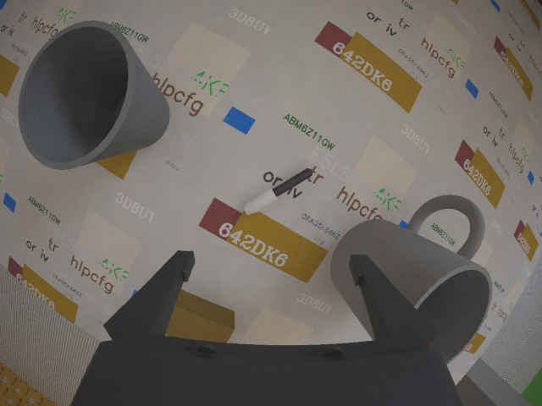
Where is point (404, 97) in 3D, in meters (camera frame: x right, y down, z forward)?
(0.109, -0.086, 0.184)

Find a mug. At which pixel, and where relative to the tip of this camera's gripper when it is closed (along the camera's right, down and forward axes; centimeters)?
(423, 273), offset (7.4, 1.0, -0.4)

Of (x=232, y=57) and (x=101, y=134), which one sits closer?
(x=101, y=134)

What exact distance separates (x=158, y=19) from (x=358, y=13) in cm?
15.7

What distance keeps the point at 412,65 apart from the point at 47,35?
320 millimetres

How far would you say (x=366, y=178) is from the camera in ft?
0.631

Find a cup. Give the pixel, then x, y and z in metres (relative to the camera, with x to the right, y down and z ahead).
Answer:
(89, 99), at (-0.110, -0.063, 0.125)

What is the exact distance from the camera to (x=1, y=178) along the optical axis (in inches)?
6.02

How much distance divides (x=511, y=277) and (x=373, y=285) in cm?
33.3

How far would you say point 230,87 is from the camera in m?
0.169

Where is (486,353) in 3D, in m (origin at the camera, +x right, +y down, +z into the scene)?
(1.531, 1.074, 1.204)

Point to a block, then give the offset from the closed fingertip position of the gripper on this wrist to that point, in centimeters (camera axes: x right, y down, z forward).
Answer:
(200, 320), offset (-5.0, 5.8, 5.3)

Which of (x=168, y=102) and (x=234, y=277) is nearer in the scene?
(x=168, y=102)

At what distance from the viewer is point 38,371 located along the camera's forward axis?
847 millimetres

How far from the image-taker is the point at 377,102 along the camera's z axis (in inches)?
7.19

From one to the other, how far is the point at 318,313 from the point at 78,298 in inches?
8.47

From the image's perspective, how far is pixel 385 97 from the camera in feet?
0.599

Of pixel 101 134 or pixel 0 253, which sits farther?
pixel 0 253

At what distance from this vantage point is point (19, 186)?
6.22 inches

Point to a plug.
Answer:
[277,191]

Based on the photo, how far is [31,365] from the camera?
83.6 centimetres
